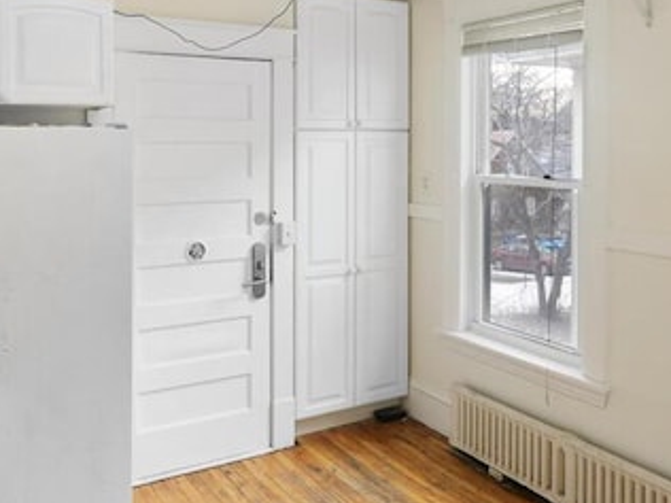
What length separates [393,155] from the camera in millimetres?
4038

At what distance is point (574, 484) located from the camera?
311 cm

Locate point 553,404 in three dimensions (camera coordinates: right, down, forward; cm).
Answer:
(94, 65, 331)

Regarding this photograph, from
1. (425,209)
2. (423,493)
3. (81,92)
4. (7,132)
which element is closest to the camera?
(7,132)

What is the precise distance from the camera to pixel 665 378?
283 cm

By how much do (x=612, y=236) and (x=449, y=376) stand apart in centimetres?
128

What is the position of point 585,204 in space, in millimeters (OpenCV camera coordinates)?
(1034, -201, 3093)

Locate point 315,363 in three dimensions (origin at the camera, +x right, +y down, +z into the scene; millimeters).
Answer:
(-107, 574, 3923)

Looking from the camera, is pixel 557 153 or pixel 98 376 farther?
pixel 557 153

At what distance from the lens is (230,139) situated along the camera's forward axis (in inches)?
137

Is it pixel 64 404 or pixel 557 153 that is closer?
pixel 64 404

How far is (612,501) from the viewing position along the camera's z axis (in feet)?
9.70

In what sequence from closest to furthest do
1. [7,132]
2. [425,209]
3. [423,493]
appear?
[7,132] → [423,493] → [425,209]

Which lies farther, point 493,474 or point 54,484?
point 493,474

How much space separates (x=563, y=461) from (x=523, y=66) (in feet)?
5.73

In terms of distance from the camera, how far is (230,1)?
3.47 m

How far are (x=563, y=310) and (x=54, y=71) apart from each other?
2395 mm

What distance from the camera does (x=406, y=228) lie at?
163 inches

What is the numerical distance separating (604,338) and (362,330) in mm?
1373

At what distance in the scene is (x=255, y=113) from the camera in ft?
11.6

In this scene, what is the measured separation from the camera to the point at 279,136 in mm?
3606

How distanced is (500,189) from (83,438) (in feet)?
7.28

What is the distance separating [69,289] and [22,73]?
877mm
